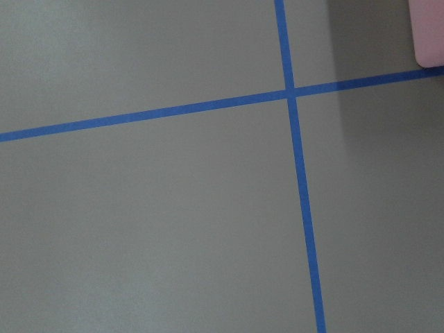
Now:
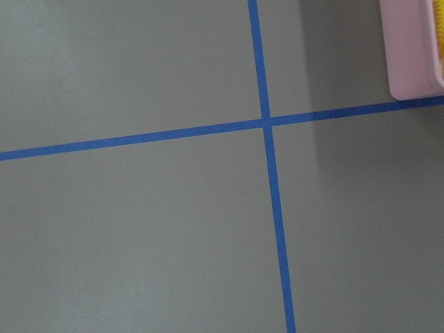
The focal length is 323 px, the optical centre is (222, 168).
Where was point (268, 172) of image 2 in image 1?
[292, 144]
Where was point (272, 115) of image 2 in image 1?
[296, 86]
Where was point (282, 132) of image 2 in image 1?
[307, 102]
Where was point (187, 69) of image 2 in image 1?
[209, 41]
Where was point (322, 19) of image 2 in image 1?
out of view
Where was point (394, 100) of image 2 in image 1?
[420, 67]
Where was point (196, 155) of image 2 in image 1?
[219, 129]
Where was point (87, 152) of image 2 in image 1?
[108, 128]
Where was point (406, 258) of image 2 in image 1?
[433, 228]
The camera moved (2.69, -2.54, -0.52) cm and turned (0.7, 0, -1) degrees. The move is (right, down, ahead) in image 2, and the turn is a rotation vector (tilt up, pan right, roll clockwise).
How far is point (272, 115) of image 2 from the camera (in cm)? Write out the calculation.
In image 1: (296, 86)
Lens distortion: small
Corrected for the turn = (296, 86) rotated by (-0.7, 0, 1) degrees = (297, 91)
Parallax in x = 297 - 272 = 25 px
Pixels from centre = 297 - 222 = 75 px
Depth = (focal length · move right - pixels from centre · move ahead) / parallax = (323 · 2.69 - 75 · (-0.52)) / 25 = (868.87 - (-39)) / 25 = 907.87 / 25 = 36.3 cm
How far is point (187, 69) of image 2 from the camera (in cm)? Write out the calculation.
In image 1: (209, 41)
Lens distortion: small
Corrected for the turn = (209, 41) rotated by (-0.7, 0, 1) degrees = (211, 45)
Parallax in x = 211 - 187 = 24 px
Pixels from centre = 211 - 222 = -11 px
Depth = (focal length · move right - pixels from centre · move ahead) / parallax = (323 · 2.69 - (-11) · (-0.52)) / 24 = (868.87 - 5.72) / 24 = 863.15 / 24 = 36.0 cm
